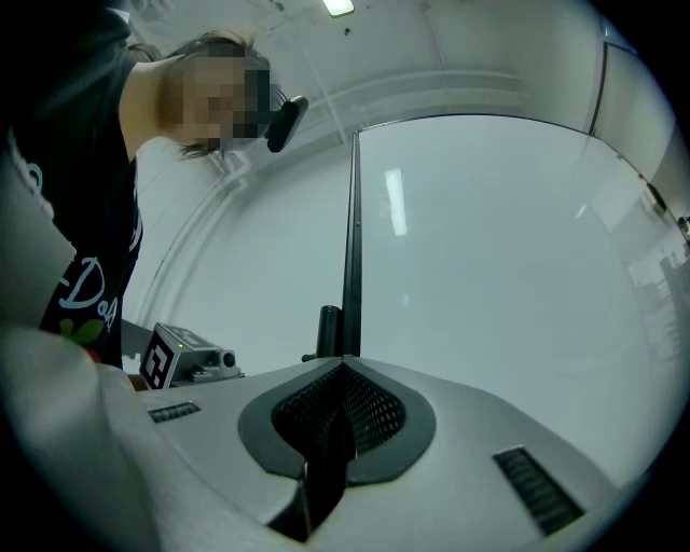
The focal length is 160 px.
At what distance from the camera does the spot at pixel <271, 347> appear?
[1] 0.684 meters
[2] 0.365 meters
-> 1
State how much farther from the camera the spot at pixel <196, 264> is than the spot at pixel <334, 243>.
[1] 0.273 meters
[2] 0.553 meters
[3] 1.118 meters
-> 1
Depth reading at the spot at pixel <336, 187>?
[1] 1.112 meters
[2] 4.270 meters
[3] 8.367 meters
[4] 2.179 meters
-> 1
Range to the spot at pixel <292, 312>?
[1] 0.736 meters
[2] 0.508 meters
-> 1
